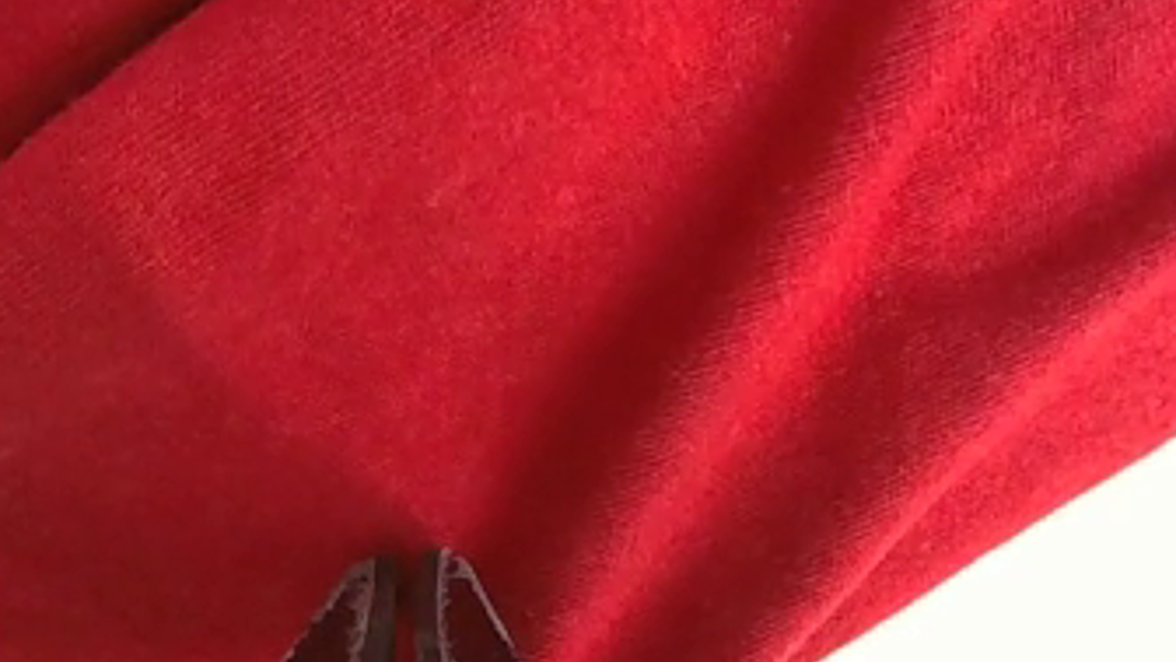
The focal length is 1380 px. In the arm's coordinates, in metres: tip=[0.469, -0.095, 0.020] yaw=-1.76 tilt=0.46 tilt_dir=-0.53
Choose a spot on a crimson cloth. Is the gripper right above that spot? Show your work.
Crimson cloth: at (12, 120)
Going straight down, the gripper lands at: (399, 587)
Error right in the picture: about -0.034 m
Error up in the picture: about 0.054 m
Picture right, in the arm's axes = (cos(yaw), sin(yaw)) = (cos(-1.76), sin(-1.76)) = (-0.188, -0.982)
Picture up, in the arm's axes = (-sin(yaw), cos(yaw)) = (0.982, -0.188)
Move = error right * picture right + error up * picture up = -0.034 * (-0.188, -0.982) + 0.054 * (0.982, -0.188) = (0.059, 0.023) m
Goal = tip + move = (0.469, -0.095) + (0.059, 0.023) = (0.528, -0.072) m
Length of the move = sqrt(0.059^2 + 0.023^2) = 0.063 m
Lined up (within 0.02 m)? 0.063 >= 0.02, so no
